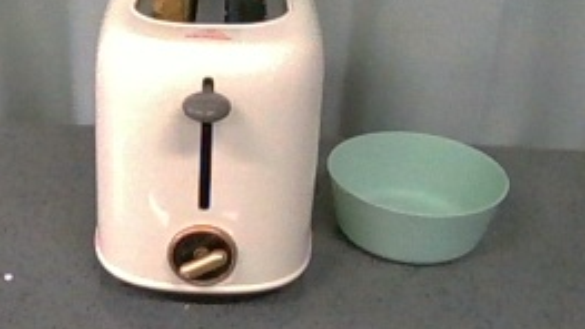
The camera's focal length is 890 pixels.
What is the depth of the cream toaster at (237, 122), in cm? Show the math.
Actual size ≈ 12.2 cm
Edge pixels: (96, 122), (319, 122)
Apparent size = 319 - 96 = 223 px
Depth = focal length × actual size / apparent size = 890 × 12.2 / 223 = 48.7 cm
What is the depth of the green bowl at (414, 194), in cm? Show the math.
Actual size ≈ 11.3 cm
Edge pixels: (334, 197), (503, 197)
Apparent size = 503 - 334 = 169 px
Depth = focal length × actual size / apparent size = 890 × 11.3 / 169 = 59.5 cm
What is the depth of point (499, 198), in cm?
56.6
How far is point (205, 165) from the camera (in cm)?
47.9
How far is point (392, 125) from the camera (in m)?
0.755
